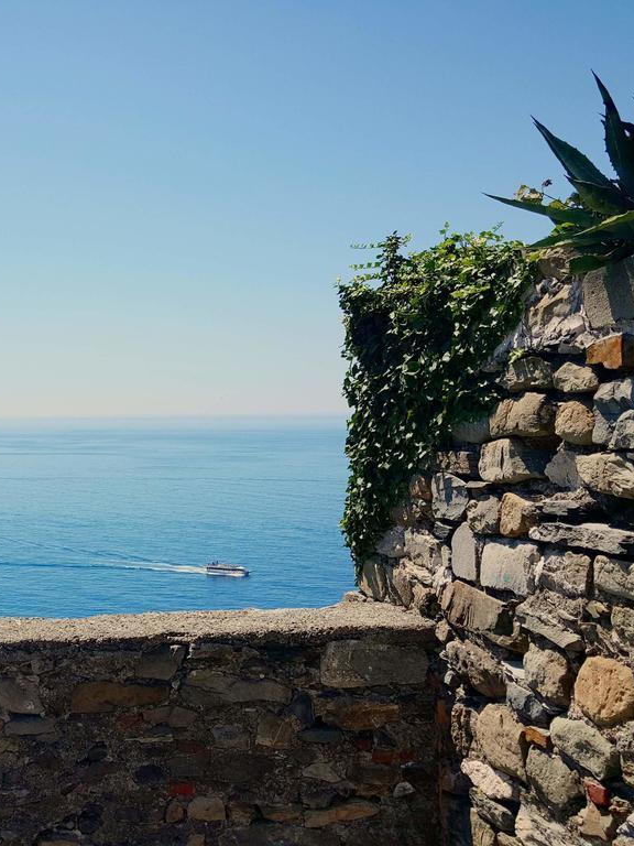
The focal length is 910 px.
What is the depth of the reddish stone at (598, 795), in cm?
289.1
